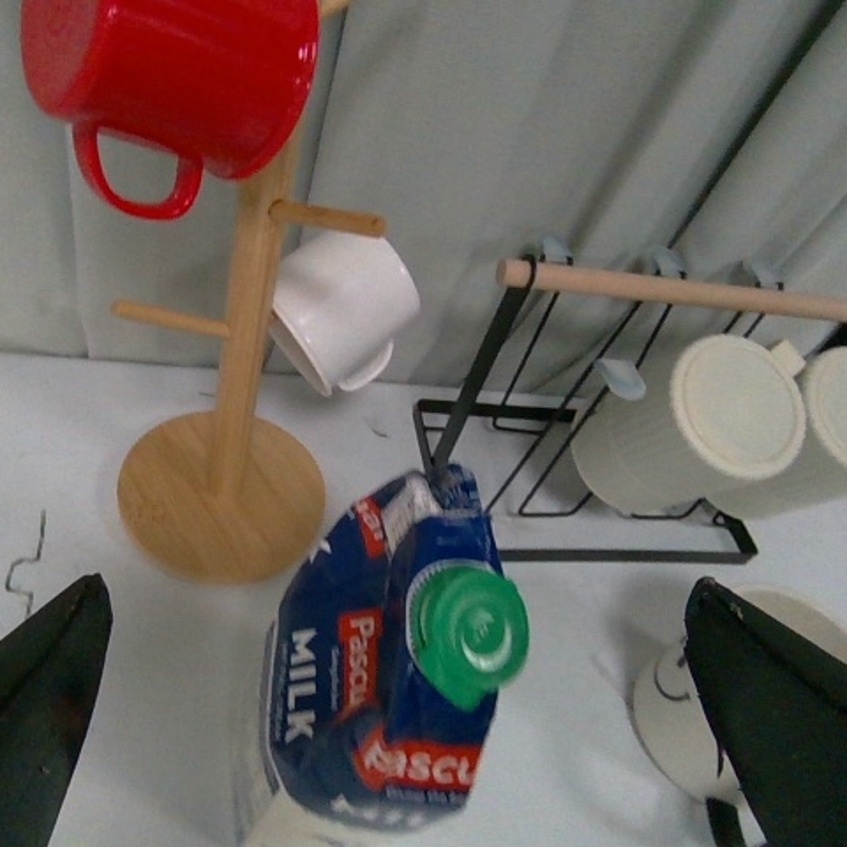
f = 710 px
**To stop the green cap at (x=468, y=622) from being pushed sideways into the cup, which side of the green cap at (x=468, y=622) should a stopper go on, right or left, as the camera sees it?**
left

**From the camera's view, the space between the green cap at (x=468, y=622) and the cup lies on which side of the cup, right or left?**
right

**Does a band rising from the image's bottom edge touch the cup before it touches the green cap at (x=468, y=622)?**
no

